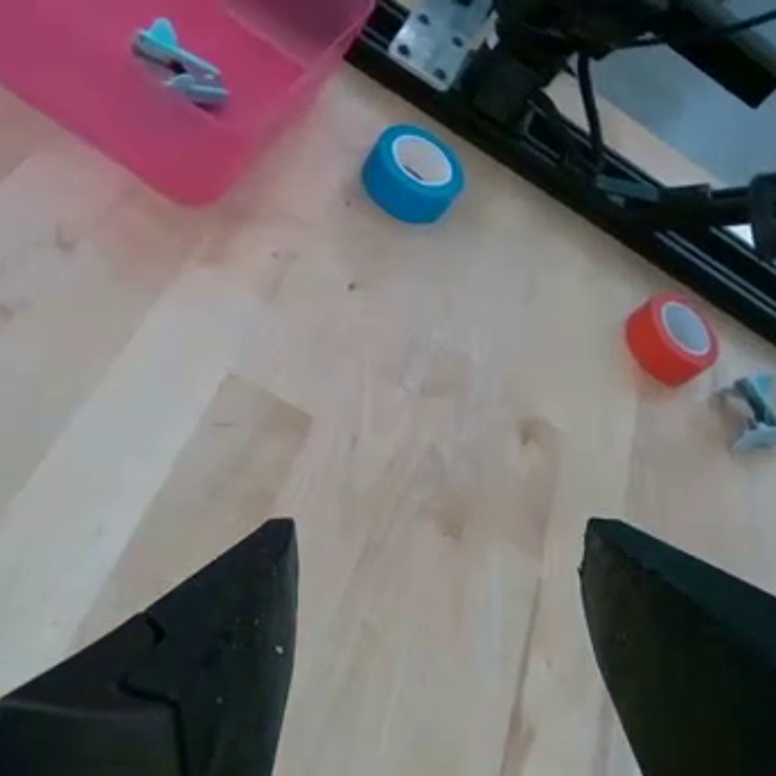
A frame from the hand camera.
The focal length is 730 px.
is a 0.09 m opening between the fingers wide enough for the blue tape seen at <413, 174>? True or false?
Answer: True.
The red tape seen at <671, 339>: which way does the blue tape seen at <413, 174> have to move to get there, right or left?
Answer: Right.
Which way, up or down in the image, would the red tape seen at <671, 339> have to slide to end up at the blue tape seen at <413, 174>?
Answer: Up.
